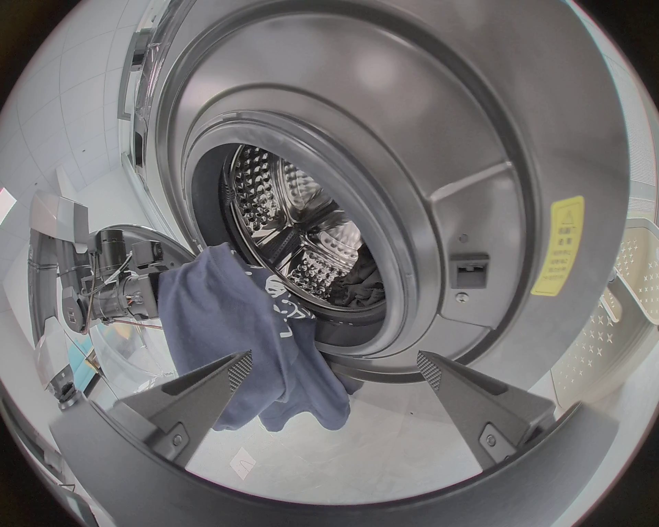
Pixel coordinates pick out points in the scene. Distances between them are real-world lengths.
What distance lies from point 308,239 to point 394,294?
1.567 feet

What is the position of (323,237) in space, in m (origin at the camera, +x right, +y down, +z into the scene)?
(-0.021, -0.077, 0.546)

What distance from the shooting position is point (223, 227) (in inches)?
11.03

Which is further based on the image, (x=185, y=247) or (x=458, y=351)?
(x=185, y=247)

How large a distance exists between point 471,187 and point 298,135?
0.291ft

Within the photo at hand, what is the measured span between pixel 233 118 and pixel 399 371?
305 millimetres

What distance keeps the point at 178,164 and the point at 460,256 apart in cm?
29.8

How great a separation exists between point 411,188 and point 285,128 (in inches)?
2.96

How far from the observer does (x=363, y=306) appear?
293 mm

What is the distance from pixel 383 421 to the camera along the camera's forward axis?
350 millimetres

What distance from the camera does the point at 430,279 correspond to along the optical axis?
0.330 feet

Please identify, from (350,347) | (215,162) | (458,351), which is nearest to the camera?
(458,351)

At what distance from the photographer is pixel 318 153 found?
0.278 feet

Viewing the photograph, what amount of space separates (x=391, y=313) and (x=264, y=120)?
0.525 feet

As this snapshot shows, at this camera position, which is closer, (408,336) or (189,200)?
(408,336)

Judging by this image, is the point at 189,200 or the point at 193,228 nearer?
the point at 189,200

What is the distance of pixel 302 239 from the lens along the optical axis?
0.575 m

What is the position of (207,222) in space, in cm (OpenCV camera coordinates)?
(-18.9, -6.2, 23.8)

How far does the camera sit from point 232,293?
7.42 inches

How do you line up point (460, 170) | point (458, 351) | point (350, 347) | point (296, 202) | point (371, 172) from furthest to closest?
point (296, 202) → point (350, 347) → point (458, 351) → point (371, 172) → point (460, 170)

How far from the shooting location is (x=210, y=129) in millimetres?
105

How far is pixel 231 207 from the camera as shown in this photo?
282mm

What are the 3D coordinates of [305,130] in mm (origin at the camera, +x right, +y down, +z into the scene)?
(-13, -70, 80)
